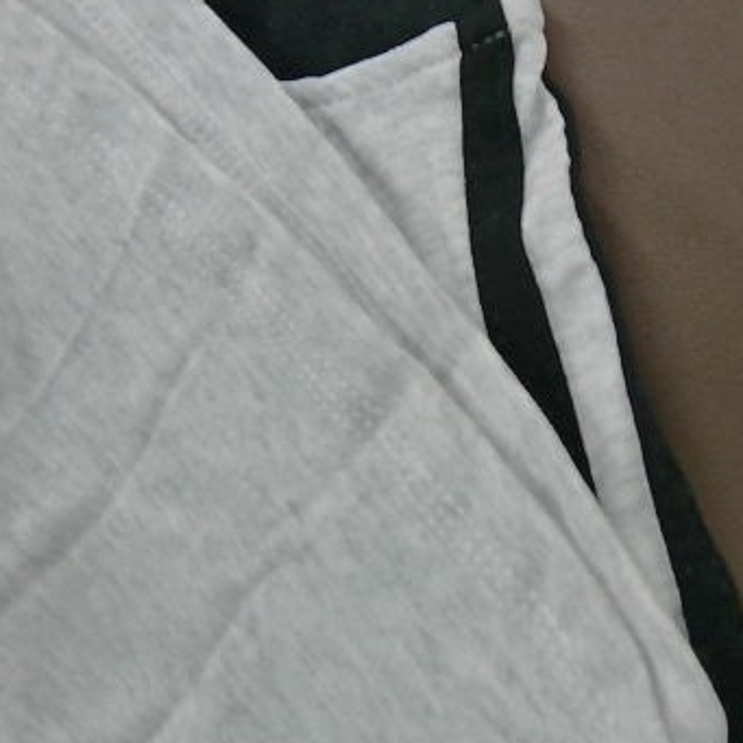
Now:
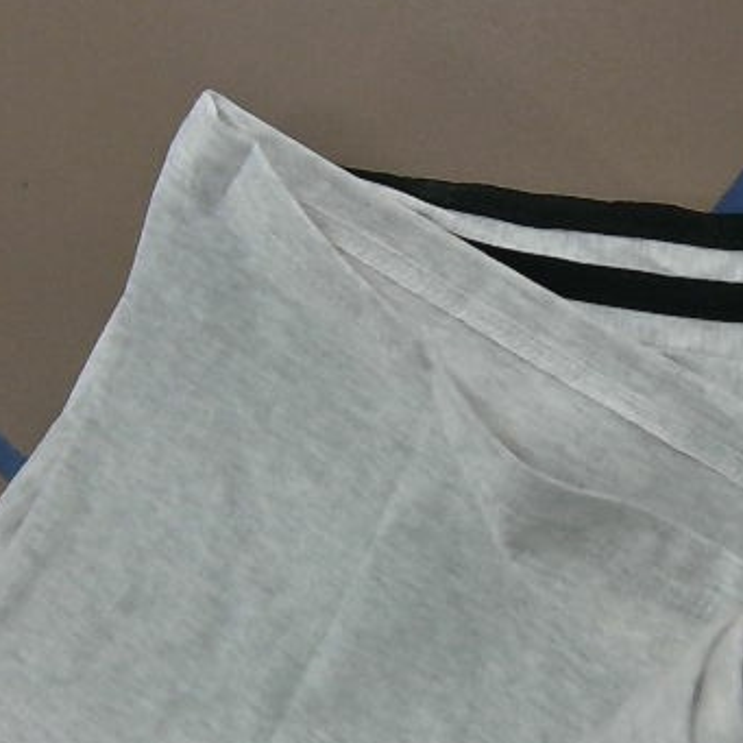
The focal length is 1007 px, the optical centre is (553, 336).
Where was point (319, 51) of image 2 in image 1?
out of view
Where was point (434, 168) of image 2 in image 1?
out of view
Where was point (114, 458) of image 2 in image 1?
out of view
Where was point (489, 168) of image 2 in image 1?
out of view
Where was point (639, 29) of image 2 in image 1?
out of view
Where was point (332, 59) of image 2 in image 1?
out of view
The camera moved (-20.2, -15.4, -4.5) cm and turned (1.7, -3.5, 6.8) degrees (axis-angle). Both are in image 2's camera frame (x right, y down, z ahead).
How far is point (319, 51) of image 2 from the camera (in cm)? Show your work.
Match in image 1: out of view, so can't triangulate
Depth ≈ 30.0 cm
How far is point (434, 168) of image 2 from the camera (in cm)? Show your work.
Match in image 1: out of view, so can't triangulate
Depth ≈ 29.5 cm
